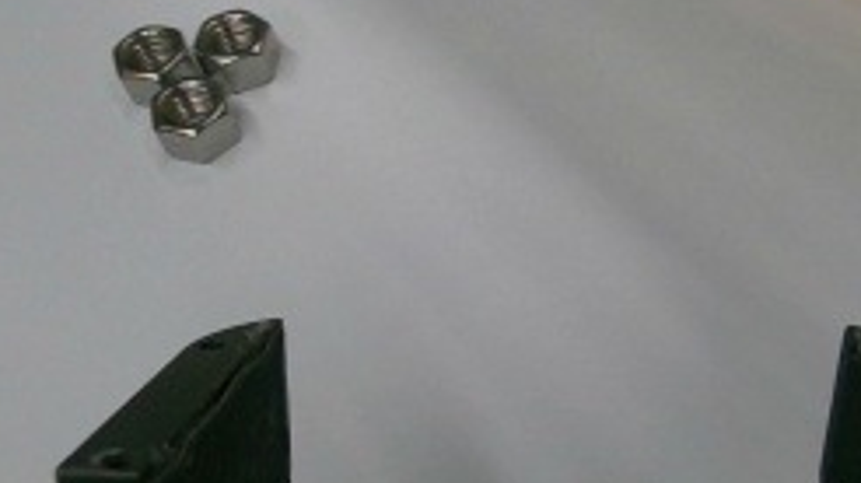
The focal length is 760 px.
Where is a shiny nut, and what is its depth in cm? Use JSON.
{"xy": [239, 50], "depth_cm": 21.9}
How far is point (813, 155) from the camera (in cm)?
20.6
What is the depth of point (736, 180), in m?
0.203
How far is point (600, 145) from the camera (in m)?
0.209
